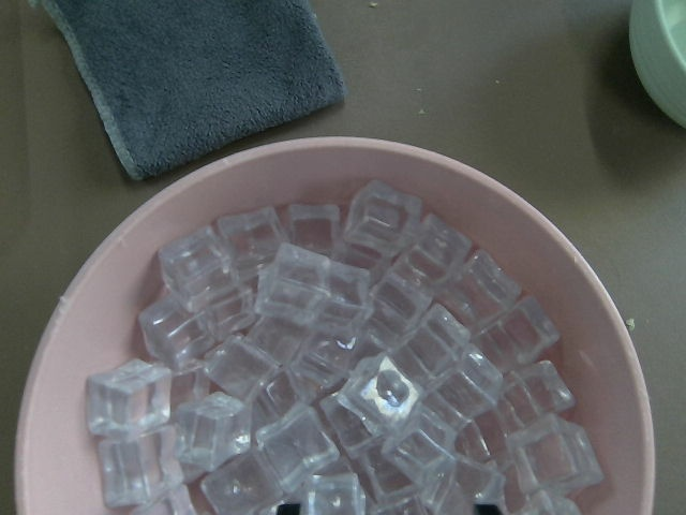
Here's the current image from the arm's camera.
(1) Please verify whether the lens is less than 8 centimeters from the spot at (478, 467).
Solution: no
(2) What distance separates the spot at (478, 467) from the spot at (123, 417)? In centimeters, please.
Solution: Roughly 13.3 centimeters in a straight line.
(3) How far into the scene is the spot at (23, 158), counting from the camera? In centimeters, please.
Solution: That's 26.0 centimeters.
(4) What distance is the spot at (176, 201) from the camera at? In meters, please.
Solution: That's 0.163 meters.
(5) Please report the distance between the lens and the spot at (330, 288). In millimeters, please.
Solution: Depth: 201 millimeters.
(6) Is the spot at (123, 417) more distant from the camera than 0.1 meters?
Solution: yes
